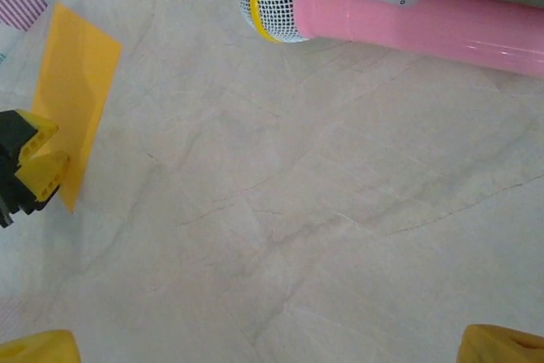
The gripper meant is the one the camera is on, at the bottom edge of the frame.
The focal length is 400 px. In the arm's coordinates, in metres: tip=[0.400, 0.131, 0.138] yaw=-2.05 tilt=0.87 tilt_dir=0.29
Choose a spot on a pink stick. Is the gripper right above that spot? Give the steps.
Pink stick: at (429, 19)
Spot straight below the gripper: (435, 297)
Gap right in the picture ≈ 0.017 m
Gap up in the picture ≈ 0.118 m
Picture right, in the arm's axes = (cos(yaw), sin(yaw)) = (cos(-2.05), sin(-2.05)) = (-0.461, -0.887)
Picture up, in the arm's axes = (-sin(yaw), cos(yaw)) = (0.887, -0.461)
Move = gap right × picture right + gap up × picture up = 0.017 × (-0.461, -0.887) + 0.118 × (0.887, -0.461) = (0.097, -0.069) m
New position = tip + move = (0.400, 0.131) + (0.097, -0.069) = (0.497, 0.062) m
Distance to move = √(0.097² + (-0.069)²) = 0.119 m
Lined up (within 0.02 m)? 0.119 ≥ 0.02, so no
